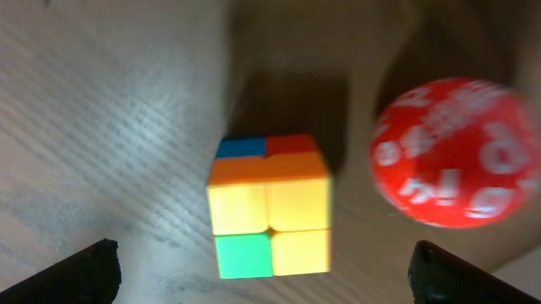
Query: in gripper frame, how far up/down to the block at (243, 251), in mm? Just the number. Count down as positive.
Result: 26
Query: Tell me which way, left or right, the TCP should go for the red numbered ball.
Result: right
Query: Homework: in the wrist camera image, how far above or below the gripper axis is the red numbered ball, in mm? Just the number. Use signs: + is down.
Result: -25
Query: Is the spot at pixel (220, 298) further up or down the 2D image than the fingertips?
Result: Down
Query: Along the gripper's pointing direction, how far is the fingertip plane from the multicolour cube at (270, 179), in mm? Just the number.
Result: 33
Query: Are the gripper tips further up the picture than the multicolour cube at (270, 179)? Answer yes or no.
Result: No
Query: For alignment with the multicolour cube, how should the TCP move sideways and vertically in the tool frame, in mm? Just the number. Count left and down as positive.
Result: -5, -9
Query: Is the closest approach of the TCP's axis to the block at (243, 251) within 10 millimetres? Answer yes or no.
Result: No
